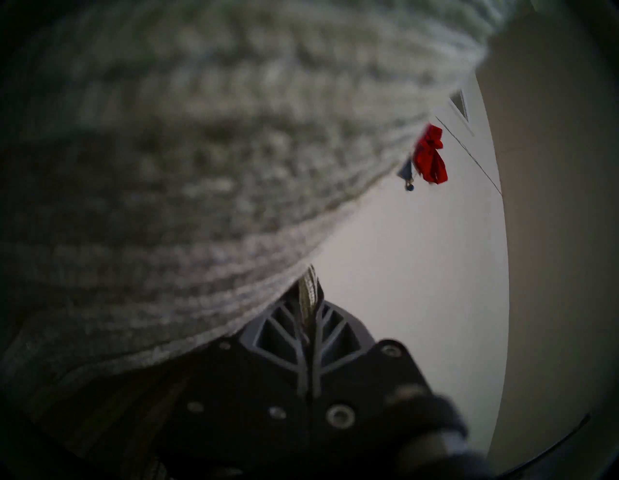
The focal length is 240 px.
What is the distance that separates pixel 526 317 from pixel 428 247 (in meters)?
1.221

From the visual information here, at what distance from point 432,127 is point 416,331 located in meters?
0.694

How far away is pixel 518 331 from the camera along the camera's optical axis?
4.046 ft

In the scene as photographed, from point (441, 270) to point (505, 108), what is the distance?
1761 mm

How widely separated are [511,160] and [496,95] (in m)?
0.620

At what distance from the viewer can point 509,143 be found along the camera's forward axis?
4.899 ft

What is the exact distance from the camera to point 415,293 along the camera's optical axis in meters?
0.634

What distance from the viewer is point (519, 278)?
1313 mm

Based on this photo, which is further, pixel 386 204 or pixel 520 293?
pixel 520 293

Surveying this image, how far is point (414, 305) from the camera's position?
625 millimetres

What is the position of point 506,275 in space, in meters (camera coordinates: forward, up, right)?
(1.317, -0.257, 1.267)

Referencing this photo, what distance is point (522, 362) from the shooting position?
1154 mm

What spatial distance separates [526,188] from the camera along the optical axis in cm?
136.7

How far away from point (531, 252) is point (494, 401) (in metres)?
0.942

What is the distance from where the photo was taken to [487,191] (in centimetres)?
123.8

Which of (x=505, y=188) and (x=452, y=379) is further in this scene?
(x=505, y=188)

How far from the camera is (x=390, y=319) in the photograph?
0.554m

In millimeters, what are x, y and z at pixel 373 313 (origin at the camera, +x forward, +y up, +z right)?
(519, -176, 151)

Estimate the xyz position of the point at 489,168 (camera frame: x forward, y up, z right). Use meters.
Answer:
(1.347, 0.424, 1.164)

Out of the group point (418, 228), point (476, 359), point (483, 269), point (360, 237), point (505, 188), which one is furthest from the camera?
point (505, 188)

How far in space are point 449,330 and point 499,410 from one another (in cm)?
116.4

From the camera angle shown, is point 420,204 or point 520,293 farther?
point 520,293

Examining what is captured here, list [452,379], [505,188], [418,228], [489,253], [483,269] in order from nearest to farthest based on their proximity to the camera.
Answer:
[418,228] → [452,379] → [483,269] → [489,253] → [505,188]
